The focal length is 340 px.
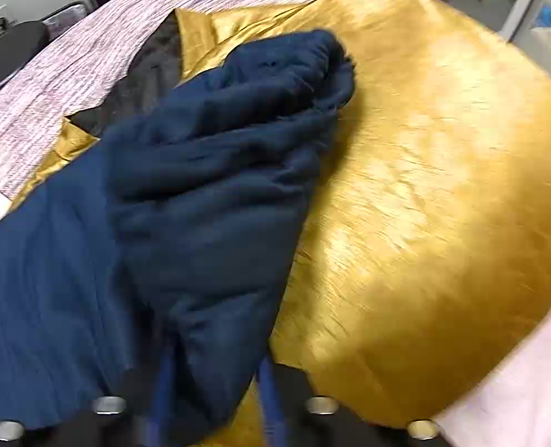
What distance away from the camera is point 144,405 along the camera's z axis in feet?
0.23

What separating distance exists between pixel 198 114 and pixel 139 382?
85 millimetres

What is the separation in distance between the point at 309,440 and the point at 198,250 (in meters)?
0.06

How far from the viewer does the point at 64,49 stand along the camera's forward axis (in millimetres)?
296

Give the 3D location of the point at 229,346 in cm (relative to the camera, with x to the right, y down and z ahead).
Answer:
(-1.3, 3.6, 9.5)

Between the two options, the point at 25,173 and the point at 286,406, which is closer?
the point at 286,406

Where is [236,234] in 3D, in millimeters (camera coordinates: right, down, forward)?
(-12, 3, 102)

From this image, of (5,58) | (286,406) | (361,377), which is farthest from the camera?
(5,58)

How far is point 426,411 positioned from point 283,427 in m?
0.09

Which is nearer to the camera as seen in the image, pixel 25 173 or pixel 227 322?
pixel 227 322

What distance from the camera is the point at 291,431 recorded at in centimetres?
7.0

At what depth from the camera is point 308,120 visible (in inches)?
4.64

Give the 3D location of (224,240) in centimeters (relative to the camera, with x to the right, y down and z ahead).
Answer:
(-1.5, 0.5, 10.1)

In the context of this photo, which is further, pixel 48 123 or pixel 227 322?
pixel 48 123

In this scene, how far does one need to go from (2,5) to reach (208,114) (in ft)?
4.16

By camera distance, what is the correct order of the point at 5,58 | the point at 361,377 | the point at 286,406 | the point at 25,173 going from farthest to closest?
the point at 5,58
the point at 25,173
the point at 361,377
the point at 286,406

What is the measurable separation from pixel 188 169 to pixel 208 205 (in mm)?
13

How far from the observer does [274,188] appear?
0.352 feet

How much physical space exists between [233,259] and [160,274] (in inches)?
0.91

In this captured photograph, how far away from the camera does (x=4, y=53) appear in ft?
2.13

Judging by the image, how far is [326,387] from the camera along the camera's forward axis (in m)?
0.11

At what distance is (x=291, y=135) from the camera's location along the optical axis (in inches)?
4.47

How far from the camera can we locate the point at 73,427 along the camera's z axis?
0.06 metres
